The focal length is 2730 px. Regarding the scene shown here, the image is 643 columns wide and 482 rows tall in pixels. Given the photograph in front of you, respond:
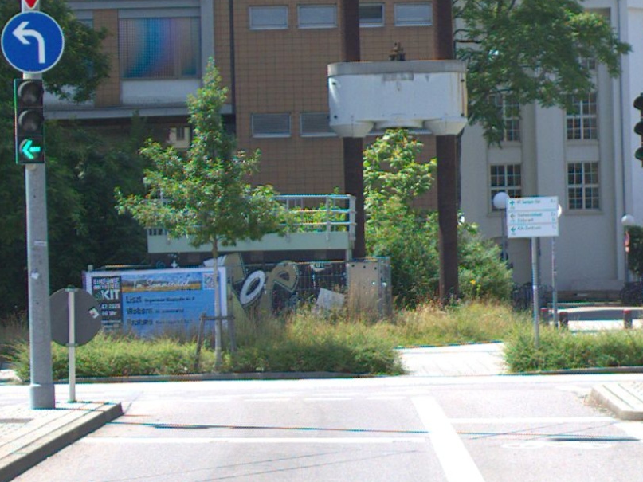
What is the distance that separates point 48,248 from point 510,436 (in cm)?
4848

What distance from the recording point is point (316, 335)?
61968mm

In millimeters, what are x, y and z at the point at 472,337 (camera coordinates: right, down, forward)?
(3467, 2205, 62842)

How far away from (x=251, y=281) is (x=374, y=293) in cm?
322

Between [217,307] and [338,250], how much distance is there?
3.24 meters

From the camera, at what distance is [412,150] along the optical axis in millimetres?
79532

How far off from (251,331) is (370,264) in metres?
4.39

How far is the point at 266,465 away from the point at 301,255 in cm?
4401

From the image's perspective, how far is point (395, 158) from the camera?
80.0 metres

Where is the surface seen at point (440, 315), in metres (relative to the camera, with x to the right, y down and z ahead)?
(2.89, 1.80, 66.62)

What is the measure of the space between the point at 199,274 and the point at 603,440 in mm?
40607

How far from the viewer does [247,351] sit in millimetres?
54527

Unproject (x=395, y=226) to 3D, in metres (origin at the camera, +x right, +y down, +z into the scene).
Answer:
(2.06, -0.40, 75.94)

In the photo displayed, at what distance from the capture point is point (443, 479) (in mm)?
19369

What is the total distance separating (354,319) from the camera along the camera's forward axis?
63.7 meters

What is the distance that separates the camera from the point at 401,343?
53.5 m

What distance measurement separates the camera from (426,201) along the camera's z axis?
79.2m

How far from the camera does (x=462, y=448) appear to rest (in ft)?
73.4
